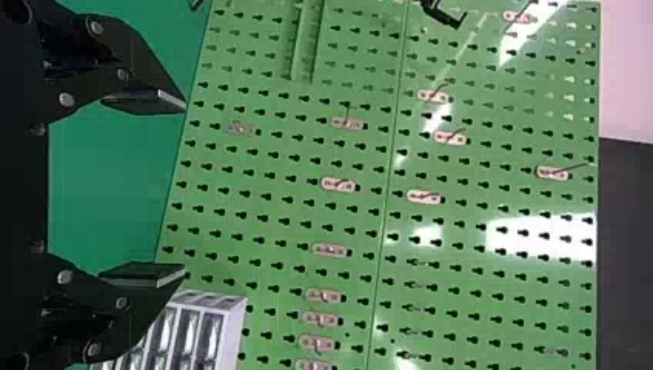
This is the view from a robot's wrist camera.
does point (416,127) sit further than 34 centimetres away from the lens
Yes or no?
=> yes
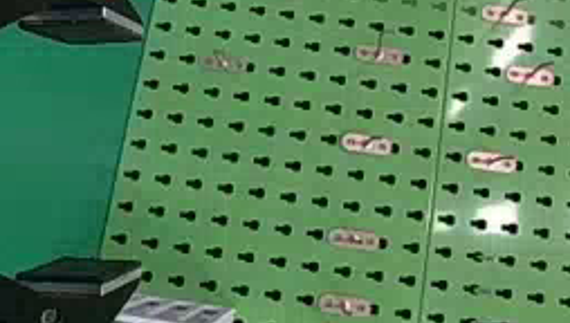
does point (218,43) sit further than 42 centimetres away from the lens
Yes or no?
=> yes
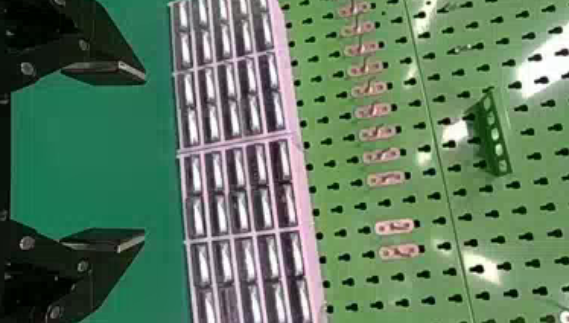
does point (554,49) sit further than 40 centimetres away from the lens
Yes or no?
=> yes
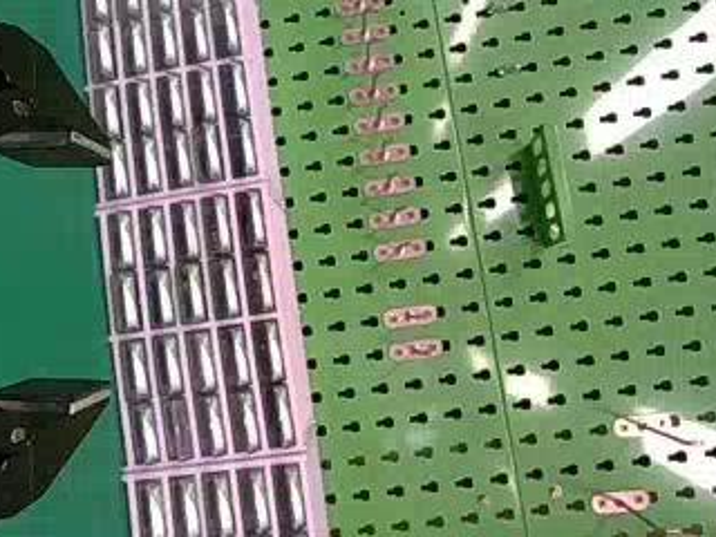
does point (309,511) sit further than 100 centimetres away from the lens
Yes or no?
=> no
